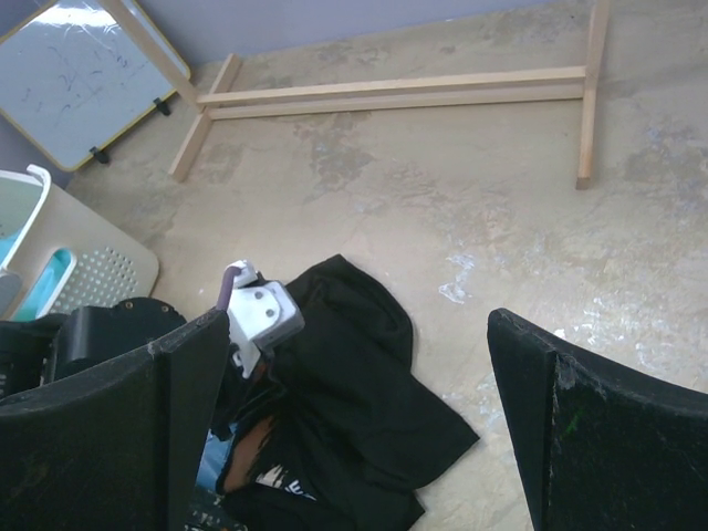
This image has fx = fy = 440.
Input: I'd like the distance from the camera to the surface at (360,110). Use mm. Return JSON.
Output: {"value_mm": 643}
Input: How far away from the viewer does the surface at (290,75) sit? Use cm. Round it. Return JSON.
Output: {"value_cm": 74}
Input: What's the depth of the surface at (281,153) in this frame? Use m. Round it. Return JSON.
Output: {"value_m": 0.66}
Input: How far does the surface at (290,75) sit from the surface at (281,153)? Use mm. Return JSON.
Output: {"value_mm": 174}
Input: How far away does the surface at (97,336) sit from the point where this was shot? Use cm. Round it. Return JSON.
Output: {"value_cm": 25}
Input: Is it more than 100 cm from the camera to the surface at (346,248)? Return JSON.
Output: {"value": false}
